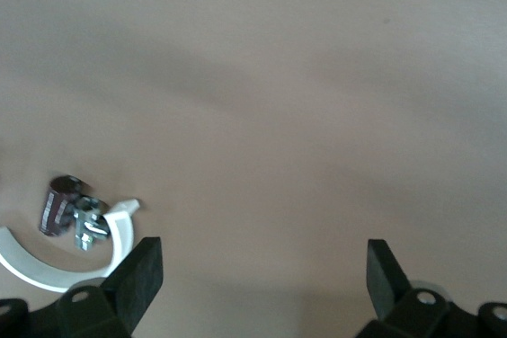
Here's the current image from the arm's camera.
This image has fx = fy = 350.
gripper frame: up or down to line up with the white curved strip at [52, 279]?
The gripper should go down.
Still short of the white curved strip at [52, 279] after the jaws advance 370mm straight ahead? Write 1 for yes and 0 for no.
0
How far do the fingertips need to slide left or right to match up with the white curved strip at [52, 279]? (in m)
Maybe 0.262m to the left.
